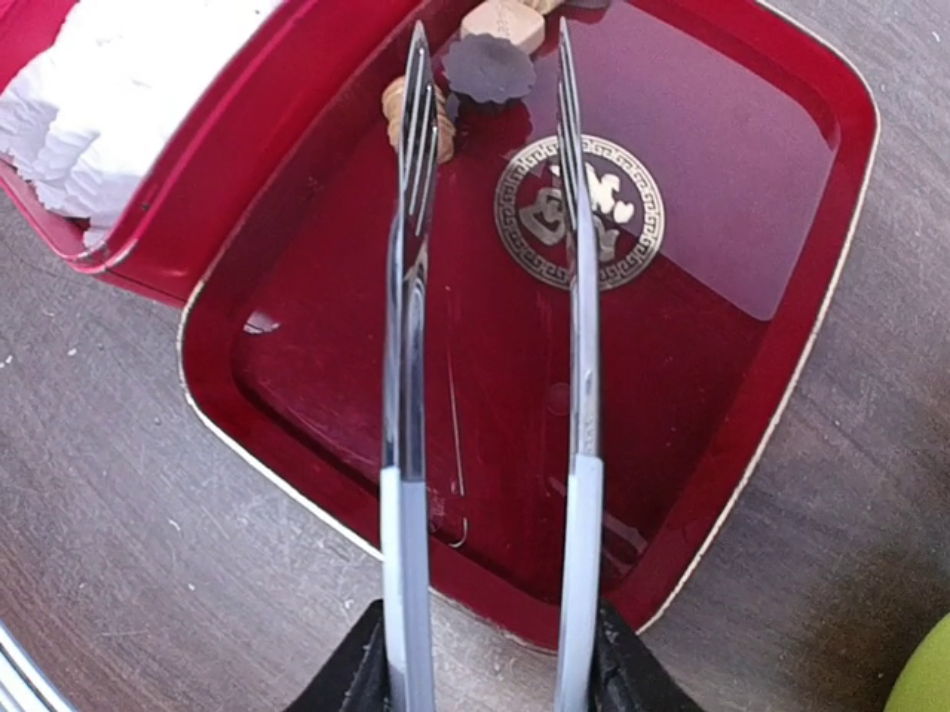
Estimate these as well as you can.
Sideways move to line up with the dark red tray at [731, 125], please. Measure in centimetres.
9.0 cm to the right.
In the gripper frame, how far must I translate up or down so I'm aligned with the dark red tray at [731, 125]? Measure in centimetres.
10.1 cm up.
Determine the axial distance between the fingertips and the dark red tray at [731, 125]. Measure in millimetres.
116 mm.
